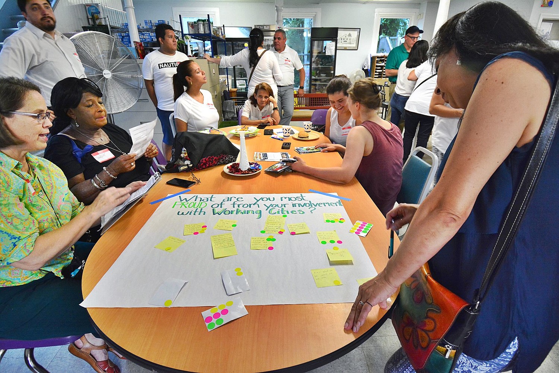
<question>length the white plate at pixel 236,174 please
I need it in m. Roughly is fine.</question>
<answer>0.2</answer>
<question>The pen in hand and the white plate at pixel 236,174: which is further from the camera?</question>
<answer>white plate</answer>
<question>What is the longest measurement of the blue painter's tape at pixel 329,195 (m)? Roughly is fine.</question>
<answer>0.2</answer>
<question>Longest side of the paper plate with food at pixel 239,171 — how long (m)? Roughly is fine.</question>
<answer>0.2</answer>
